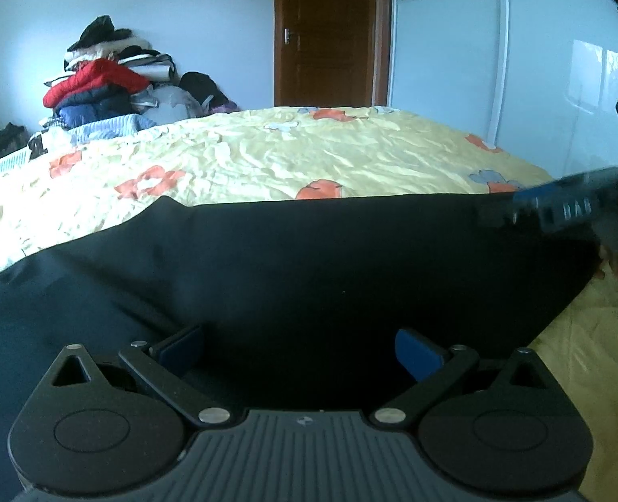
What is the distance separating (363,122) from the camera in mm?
543

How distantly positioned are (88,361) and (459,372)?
0.114m

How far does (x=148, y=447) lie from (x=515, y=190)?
43.6cm

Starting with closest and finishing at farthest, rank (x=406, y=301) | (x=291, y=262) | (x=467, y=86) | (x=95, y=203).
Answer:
1. (x=406, y=301)
2. (x=291, y=262)
3. (x=95, y=203)
4. (x=467, y=86)

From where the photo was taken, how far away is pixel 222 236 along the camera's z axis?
213 millimetres

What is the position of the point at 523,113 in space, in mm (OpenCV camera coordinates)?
(638, -415, 655)

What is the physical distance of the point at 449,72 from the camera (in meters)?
0.928

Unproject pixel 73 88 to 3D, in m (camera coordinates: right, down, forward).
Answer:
(-1.381, -0.976, 1.164)

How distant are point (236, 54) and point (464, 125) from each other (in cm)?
191.3

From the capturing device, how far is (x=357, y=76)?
2334 millimetres

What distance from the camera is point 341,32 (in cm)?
205.8

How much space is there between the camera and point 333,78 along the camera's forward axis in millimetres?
2295

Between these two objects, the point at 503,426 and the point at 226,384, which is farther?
the point at 226,384

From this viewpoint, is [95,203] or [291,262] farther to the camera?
[95,203]

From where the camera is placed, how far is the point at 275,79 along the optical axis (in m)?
2.190

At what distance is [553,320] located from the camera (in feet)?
0.493

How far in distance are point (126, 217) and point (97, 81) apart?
1.667 meters

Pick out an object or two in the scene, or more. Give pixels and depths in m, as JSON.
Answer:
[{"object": "rumpled yellow bedspread", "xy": [307, 158], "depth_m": 0.374}]
